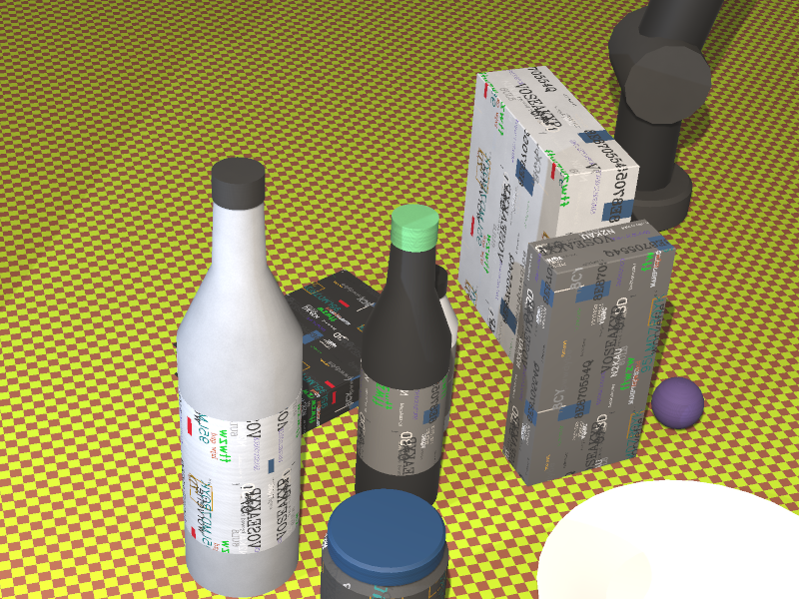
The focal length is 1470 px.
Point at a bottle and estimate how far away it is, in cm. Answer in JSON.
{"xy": [404, 366], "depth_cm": 95.5}
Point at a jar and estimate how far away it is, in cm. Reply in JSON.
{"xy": [385, 548], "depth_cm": 86.0}
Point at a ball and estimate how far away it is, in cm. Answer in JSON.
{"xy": [677, 402], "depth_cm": 110.3}
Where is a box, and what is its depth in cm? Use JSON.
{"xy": [532, 185], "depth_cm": 109.2}
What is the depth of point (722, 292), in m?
1.286
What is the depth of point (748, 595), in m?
0.983
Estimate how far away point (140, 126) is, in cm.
147.3
